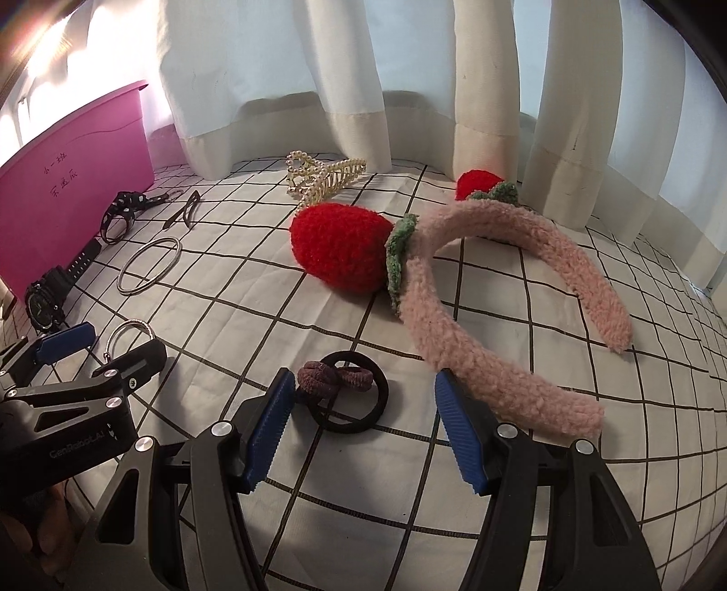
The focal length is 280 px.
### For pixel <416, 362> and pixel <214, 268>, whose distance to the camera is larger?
Pixel <214, 268>.

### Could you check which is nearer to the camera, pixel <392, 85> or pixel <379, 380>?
Pixel <379, 380>.

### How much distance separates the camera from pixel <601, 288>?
13.3 cm.

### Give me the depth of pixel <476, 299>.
15.6 cm.

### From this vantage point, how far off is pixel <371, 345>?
13.7 cm.

